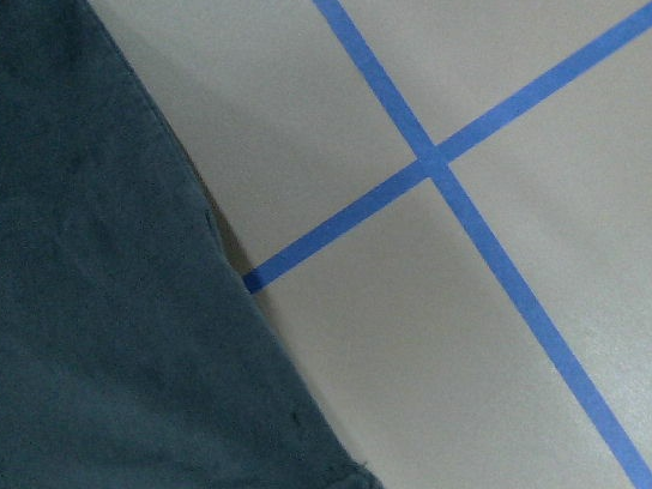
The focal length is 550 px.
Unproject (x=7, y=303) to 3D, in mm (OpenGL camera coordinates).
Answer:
(-152, -28, -265)

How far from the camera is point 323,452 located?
226 millimetres

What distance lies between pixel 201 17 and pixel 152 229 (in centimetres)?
10.7

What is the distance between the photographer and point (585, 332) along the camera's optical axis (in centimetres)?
25.8

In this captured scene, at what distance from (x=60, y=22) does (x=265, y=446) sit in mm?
224

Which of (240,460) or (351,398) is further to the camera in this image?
(351,398)

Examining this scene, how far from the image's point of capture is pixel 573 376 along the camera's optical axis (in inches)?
10.19

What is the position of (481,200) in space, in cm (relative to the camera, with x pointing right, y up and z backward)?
(7.3, 2.1, -26.1)

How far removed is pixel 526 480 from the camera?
10.31 inches

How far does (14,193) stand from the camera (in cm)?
26.8

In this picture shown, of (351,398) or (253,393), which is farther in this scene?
(351,398)

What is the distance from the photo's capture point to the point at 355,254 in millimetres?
267

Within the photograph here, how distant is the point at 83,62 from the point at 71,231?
0.083 meters

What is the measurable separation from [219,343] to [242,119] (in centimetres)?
10.8

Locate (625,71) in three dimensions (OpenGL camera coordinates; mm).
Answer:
(138, 80, -254)

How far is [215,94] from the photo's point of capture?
27.1cm

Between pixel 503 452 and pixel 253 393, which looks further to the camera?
pixel 503 452

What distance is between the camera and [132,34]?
0.897 ft

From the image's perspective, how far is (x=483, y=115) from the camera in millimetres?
260

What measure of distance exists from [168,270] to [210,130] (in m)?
0.072
